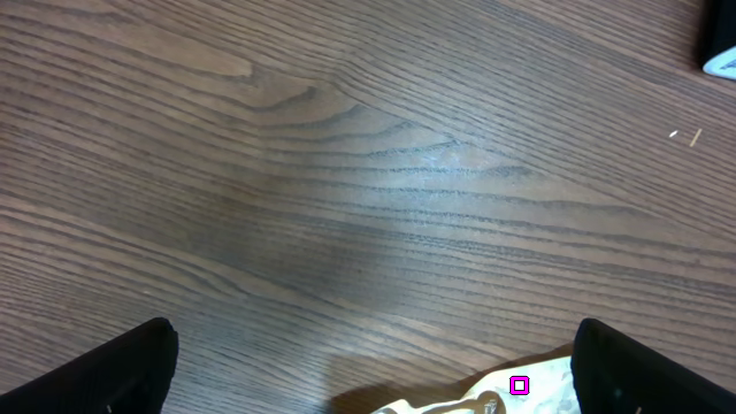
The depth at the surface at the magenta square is 0.258 m.
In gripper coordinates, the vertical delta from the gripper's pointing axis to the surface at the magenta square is 0.153 m down.
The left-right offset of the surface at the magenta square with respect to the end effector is 0.104 m to the right.
